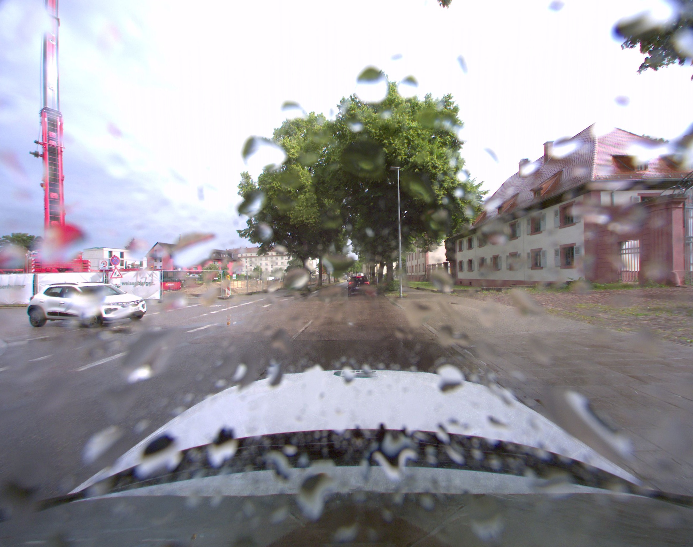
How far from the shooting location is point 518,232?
24.3m

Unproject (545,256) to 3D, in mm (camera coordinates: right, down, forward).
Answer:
(15601, -1253, 20886)

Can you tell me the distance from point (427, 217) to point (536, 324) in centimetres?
1547

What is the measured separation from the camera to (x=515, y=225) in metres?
25.4

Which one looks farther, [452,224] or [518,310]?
[452,224]

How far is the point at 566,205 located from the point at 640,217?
4.99 meters

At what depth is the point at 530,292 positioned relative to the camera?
14749 mm

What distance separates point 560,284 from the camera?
1646 cm

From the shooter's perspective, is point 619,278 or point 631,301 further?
point 619,278

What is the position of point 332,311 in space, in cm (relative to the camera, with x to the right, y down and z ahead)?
(-78, 161, 1063)

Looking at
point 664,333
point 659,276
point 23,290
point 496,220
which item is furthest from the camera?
point 496,220

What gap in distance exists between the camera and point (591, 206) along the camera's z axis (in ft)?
54.7

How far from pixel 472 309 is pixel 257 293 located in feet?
59.8

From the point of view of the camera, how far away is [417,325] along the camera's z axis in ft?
24.5

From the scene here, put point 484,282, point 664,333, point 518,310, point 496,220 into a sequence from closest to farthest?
point 664,333 < point 518,310 < point 496,220 < point 484,282

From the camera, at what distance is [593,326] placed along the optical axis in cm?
634

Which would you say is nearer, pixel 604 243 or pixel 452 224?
pixel 604 243

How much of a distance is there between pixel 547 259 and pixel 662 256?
7.70m

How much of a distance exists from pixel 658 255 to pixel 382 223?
15.7 meters

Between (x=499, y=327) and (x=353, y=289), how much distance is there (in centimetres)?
1354

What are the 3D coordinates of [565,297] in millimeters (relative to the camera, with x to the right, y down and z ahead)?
(9230, 1102, 11154)

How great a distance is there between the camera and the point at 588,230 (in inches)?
666

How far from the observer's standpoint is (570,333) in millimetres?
5850
